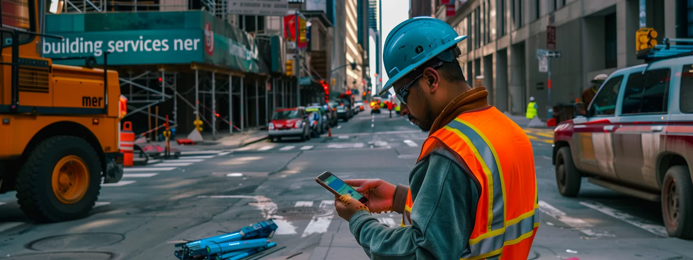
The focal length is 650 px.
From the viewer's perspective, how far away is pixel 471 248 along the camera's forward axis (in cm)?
198

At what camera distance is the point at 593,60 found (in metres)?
35.3

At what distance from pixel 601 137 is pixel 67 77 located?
7418 millimetres

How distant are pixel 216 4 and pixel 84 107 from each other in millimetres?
22874

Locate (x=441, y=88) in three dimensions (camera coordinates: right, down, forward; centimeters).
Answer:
(32, -14, 215)

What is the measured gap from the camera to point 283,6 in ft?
110

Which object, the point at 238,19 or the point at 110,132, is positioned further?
the point at 238,19

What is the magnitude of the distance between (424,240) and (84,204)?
8075 millimetres

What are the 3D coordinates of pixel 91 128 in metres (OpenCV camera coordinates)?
(-3.69, -0.02, 9.37)

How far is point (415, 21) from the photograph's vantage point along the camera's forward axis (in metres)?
2.28

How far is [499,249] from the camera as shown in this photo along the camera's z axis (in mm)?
2031

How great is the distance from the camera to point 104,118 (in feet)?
31.6

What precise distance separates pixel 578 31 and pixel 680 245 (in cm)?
3165

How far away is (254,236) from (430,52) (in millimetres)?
4985

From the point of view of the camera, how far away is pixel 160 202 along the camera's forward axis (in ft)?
34.4

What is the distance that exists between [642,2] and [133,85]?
855 inches

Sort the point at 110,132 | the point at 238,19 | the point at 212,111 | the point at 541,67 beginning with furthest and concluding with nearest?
the point at 238,19
the point at 541,67
the point at 212,111
the point at 110,132

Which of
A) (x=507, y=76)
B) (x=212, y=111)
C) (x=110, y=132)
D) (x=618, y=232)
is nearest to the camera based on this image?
(x=618, y=232)

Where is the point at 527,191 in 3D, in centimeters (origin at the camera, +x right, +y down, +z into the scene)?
(59, 20, 213)

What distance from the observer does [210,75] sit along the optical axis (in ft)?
106

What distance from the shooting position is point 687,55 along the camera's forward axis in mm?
7297

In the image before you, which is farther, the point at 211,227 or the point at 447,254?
the point at 211,227

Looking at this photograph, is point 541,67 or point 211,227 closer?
point 211,227
